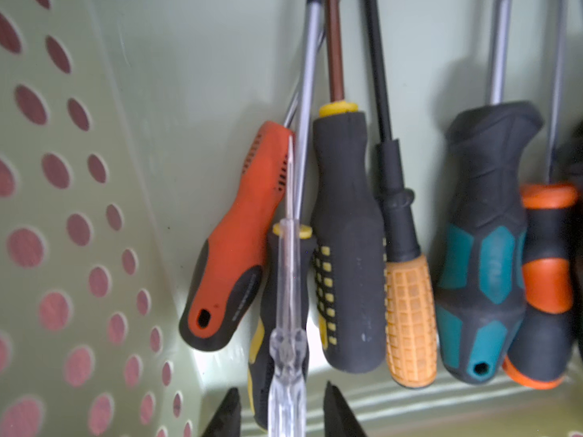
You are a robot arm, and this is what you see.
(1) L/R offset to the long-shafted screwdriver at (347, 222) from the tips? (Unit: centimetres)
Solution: 2.2 cm right, approximately.
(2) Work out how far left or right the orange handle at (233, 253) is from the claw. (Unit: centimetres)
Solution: Maybe 2.0 cm left.
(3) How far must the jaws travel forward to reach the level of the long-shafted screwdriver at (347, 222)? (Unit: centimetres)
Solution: Approx. 2.7 cm.
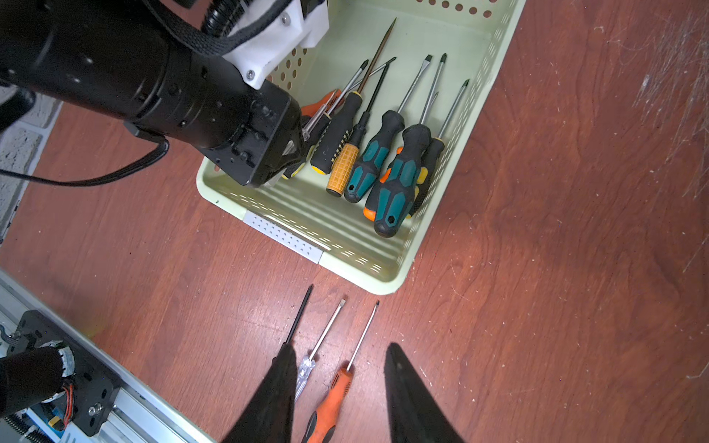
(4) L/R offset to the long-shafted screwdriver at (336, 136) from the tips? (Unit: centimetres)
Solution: 1.3 cm left, approximately.
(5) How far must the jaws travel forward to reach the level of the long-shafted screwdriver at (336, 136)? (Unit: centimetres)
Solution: Approx. 22.4 cm.
